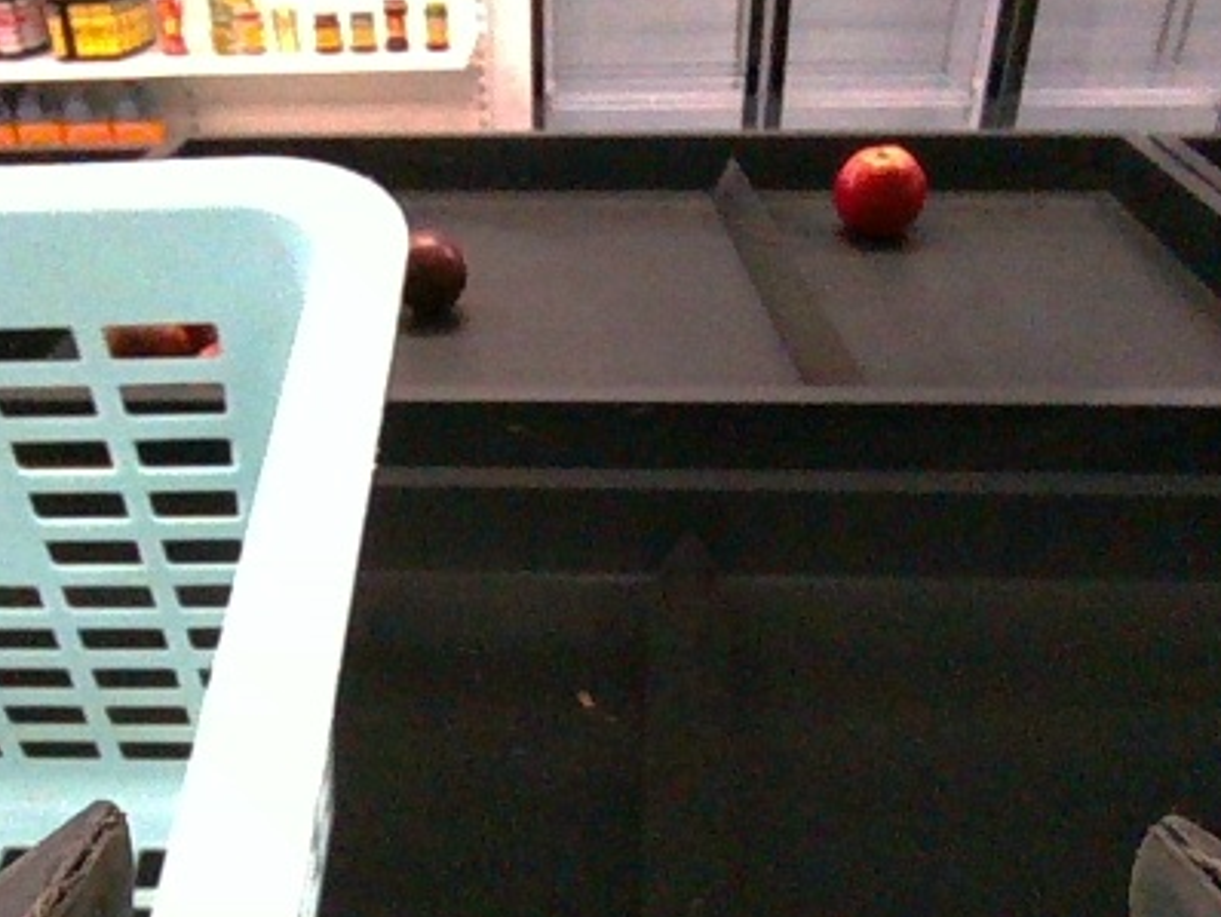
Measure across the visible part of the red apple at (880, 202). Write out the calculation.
Real span ≈ 10.2 cm
Edge pixels: (880, 145), (880, 243)
Span in pixels = 243 - 145 = 98 px
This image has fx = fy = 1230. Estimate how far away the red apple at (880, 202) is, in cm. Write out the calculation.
Depth = focal length * real span / span in pixels = 1230 * 10.2 / 98 = 128.0 cm
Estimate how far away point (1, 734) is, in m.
0.37
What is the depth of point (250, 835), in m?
0.17
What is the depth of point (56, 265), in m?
0.26
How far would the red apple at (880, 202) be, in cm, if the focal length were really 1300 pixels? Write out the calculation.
Depth = focal length * real span / span in pixels = 1300 * 10.2 / 98 = 135.3 cm
